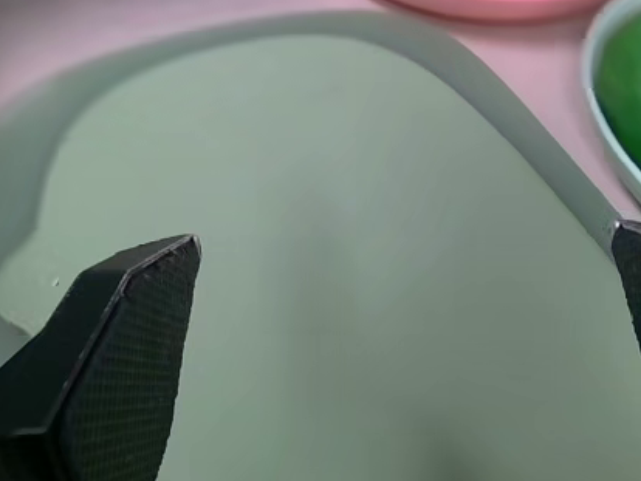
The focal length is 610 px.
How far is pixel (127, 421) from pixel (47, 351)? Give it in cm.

roughly 1.3 cm

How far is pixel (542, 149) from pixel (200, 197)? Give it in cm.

roughly 12.7 cm

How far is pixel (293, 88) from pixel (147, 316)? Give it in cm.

roughly 18.2 cm

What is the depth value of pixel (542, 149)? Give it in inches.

I'd say 8.8 in.

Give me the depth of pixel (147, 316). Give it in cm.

Approximately 7.9 cm.

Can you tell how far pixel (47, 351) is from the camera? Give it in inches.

Around 2.6 in.

